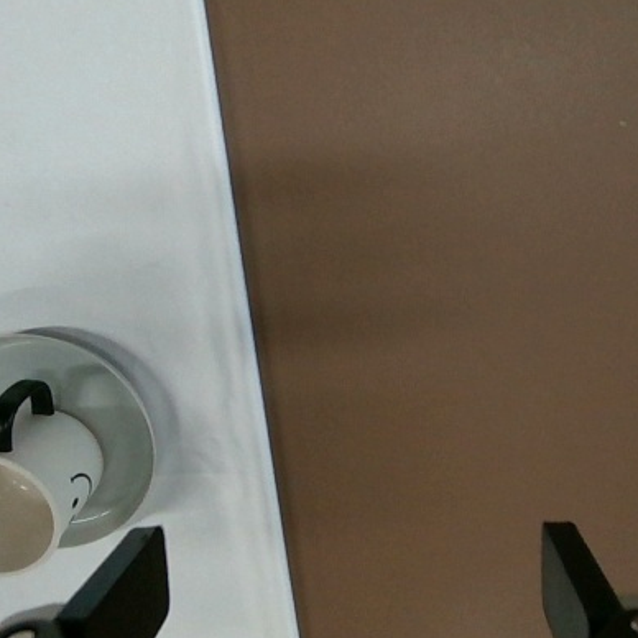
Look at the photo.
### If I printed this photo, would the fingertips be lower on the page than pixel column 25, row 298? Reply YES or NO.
YES

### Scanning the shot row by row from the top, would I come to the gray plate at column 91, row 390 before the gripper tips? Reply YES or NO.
YES

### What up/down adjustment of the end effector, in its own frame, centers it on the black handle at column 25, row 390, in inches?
1.4 inches down

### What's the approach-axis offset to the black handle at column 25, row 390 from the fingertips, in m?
0.285 metres

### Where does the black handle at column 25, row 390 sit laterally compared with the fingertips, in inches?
9.9 inches to the left

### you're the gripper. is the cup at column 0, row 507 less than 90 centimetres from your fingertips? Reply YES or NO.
YES

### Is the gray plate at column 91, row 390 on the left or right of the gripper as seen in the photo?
Left

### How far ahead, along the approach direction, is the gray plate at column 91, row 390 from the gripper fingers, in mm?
329 millimetres

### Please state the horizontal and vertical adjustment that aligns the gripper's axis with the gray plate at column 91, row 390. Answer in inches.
8.8 inches to the left, 1.8 inches down

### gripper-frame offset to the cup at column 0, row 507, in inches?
10.9 inches to the left, 4.8 inches down, 11.3 inches forward

